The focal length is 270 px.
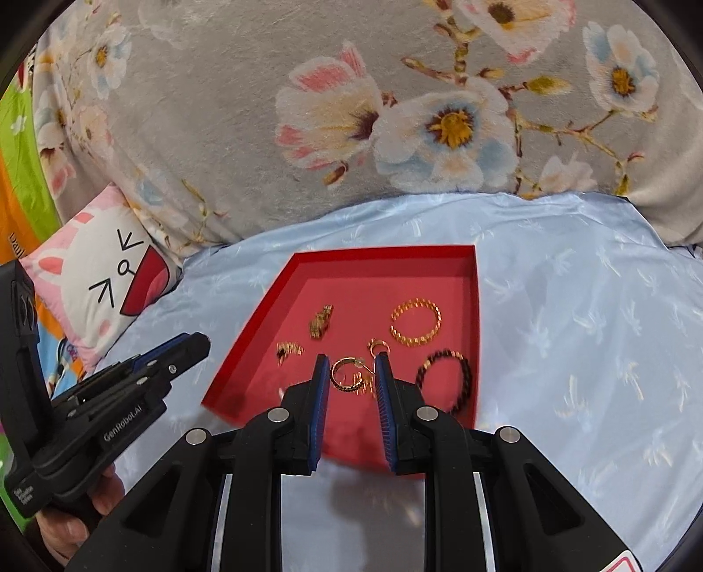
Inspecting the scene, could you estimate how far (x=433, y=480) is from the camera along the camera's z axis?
0.175 ft

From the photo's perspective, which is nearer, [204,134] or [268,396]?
[268,396]

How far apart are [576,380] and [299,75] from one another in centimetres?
48.3

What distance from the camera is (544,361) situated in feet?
0.680

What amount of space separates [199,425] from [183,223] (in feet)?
1.538

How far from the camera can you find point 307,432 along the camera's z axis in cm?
7.5

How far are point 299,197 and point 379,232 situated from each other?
178 mm

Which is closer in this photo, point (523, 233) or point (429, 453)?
point (429, 453)

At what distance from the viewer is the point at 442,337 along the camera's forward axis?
0.270m

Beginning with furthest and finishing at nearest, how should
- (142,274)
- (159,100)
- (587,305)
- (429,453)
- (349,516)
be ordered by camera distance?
1. (142,274)
2. (159,100)
3. (587,305)
4. (349,516)
5. (429,453)

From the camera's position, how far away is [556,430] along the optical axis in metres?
0.163

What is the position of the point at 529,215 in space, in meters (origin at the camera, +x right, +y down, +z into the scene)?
(0.266, -0.121, 0.336)

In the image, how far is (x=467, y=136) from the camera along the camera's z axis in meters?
0.321

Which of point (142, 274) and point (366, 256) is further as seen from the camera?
point (142, 274)

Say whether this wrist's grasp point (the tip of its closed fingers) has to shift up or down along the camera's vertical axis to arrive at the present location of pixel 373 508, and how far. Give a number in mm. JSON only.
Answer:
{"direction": "down", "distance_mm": 132}

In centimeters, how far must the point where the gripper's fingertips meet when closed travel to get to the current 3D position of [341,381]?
14.7

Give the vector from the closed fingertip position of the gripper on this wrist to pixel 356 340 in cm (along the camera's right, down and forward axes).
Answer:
(0.3, 1.3, 17.1)

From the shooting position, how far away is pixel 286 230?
1.575 feet

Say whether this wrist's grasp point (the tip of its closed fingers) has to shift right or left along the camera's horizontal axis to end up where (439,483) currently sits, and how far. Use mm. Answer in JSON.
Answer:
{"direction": "right", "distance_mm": 19}

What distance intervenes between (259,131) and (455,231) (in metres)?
0.336

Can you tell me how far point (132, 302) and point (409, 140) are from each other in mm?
659

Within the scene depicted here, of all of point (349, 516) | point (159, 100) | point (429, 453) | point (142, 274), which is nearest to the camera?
point (429, 453)

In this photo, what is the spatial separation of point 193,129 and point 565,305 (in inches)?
23.41

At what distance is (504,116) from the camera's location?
0.275 m

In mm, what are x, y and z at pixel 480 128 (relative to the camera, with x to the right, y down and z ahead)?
(181, -239, 305)

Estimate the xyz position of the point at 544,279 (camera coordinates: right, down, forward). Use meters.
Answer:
(0.220, -0.019, 0.258)

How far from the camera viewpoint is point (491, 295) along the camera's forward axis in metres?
0.288
